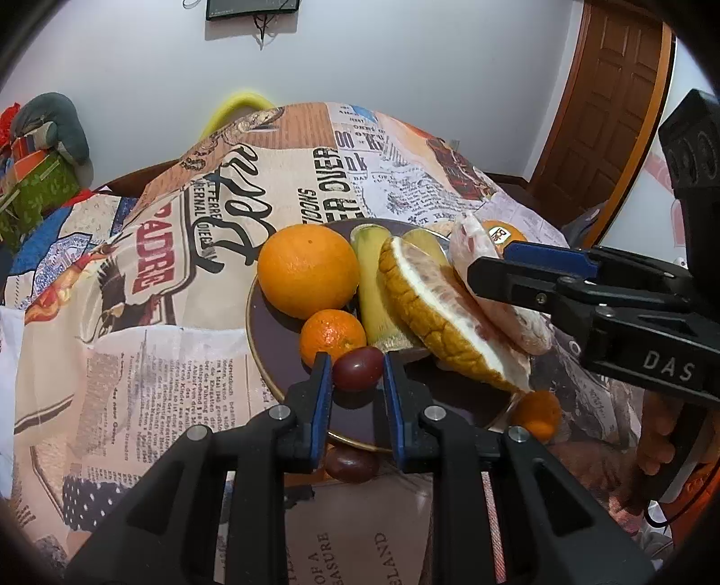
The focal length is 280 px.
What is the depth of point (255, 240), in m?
0.237
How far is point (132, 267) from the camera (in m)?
0.183
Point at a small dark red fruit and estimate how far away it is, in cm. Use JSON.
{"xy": [358, 370], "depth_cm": 11.8}
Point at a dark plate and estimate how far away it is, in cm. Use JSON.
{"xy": [358, 423], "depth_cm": 12.9}
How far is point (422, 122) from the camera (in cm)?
139.1
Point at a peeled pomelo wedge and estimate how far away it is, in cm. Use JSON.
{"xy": [426, 293], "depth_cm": 13.0}
